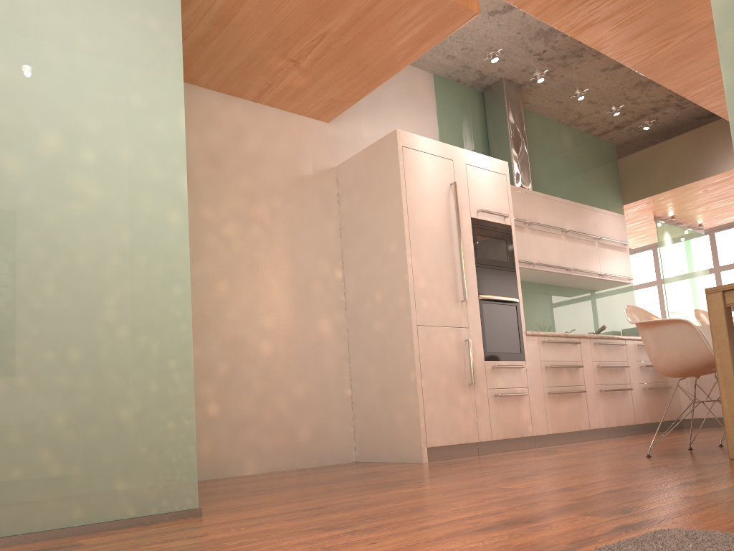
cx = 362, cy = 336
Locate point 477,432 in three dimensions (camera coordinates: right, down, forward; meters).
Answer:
(0.80, 0.67, 4.42)

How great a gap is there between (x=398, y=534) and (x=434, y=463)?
7.73ft

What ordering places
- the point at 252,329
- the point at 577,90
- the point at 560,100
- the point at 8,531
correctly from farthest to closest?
1. the point at 560,100
2. the point at 577,90
3. the point at 252,329
4. the point at 8,531

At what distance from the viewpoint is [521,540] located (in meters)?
1.44

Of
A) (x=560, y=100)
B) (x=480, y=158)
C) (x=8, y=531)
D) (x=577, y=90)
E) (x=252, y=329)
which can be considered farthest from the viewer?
(x=560, y=100)

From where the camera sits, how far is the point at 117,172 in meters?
2.26

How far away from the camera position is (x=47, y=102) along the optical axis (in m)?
2.15

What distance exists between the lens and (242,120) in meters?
4.48

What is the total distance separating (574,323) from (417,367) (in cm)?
304

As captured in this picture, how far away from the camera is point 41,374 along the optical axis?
6.60ft

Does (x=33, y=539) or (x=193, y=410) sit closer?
(x=33, y=539)

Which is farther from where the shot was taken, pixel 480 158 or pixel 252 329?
pixel 480 158

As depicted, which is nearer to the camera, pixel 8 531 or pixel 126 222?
pixel 8 531

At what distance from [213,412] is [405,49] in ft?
8.57

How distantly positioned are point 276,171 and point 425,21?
1463 mm

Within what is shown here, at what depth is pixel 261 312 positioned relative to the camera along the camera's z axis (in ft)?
14.2

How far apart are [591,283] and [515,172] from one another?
4.88 ft

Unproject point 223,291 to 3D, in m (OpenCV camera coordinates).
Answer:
(-0.92, -0.30, 4.19)

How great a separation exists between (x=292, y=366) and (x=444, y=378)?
41.6 inches

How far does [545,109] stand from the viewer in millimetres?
6647

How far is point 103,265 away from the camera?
7.15 ft

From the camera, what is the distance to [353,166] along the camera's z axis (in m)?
4.76

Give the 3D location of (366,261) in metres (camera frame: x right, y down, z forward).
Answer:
(0.03, -0.55, 4.61)
